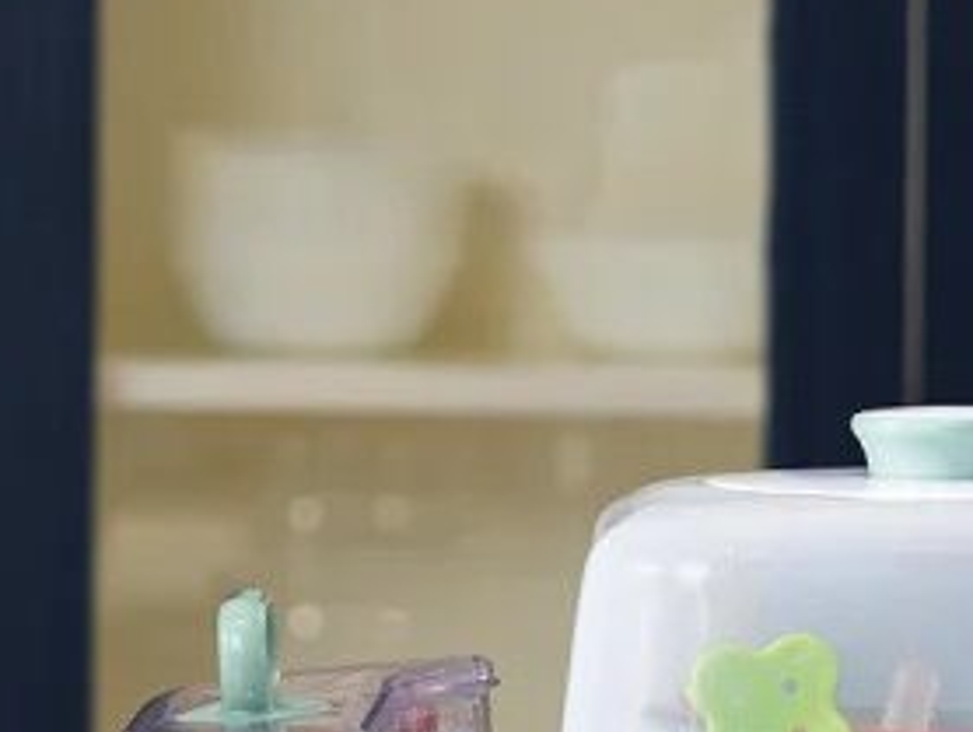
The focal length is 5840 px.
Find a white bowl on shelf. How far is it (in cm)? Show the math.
Pixel: (313, 243)
Edges: (173, 222), (456, 264)
Apparent size = √((456 − 173)² + (264 − 222)²) = 286 px
Physical size ≈ 16.1 cm
Depth = focal length × physical size ÷ apparent size = 5840 × 16.1 ÷ 286 = 328.8 cm
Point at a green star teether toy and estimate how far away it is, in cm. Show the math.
Pixel: (771, 698)
Edges: (687, 684), (848, 723)
Apparent size = √((848 − 687)² + (723 − 684)²) = 166 px
Physical size ≈ 4.5 cm
Depth = focal length × physical size ÷ apparent size = 5840 × 4.5 ÷ 166 = 158.3 cm
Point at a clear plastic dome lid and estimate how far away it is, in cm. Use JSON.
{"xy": [953, 670], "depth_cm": 158.0}
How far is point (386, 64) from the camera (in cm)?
328.8
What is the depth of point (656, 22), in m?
3.246
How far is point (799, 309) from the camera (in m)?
3.213
